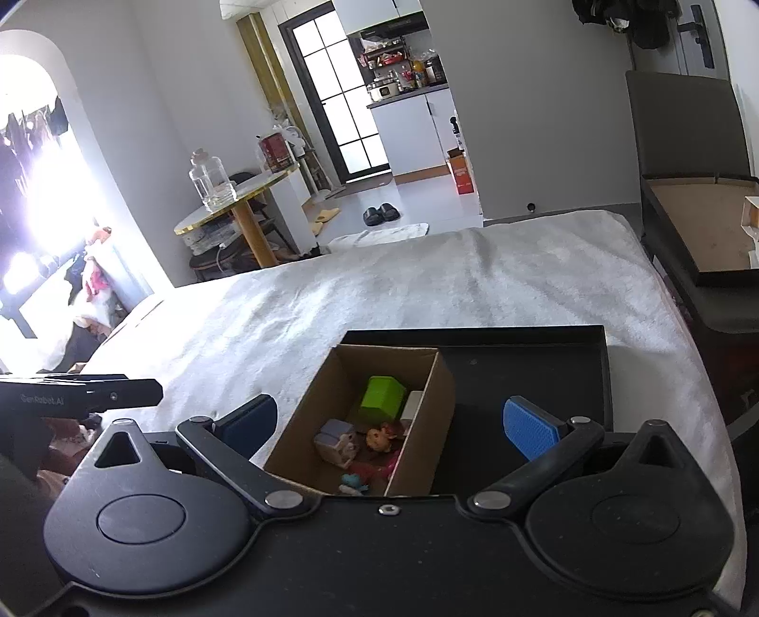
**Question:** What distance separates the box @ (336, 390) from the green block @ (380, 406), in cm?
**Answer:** Around 7.4 centimetres.

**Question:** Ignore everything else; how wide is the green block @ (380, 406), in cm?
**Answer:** Roughly 4.7 centimetres.

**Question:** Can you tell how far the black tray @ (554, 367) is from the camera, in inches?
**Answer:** Roughly 16.5 inches.

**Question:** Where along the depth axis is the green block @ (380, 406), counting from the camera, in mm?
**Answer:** 403 millimetres from the camera.

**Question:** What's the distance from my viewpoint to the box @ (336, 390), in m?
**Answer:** Roughly 0.447 metres from the viewpoint.

